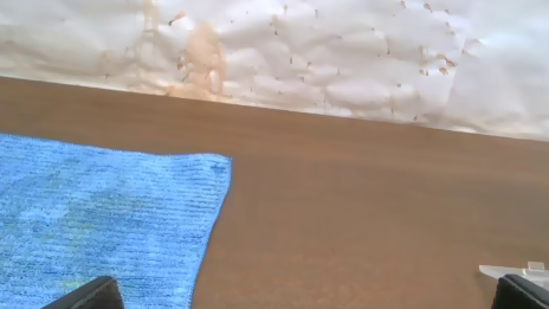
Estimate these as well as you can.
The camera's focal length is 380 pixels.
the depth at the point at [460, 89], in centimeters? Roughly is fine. 60 centimeters
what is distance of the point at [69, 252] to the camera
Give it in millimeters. 315 millimeters
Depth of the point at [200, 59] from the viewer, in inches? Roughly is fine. 23 inches
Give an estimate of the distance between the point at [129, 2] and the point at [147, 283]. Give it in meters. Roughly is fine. 0.42 meters
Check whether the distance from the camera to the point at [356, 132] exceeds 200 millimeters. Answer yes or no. yes
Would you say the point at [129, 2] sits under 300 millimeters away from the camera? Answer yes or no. no
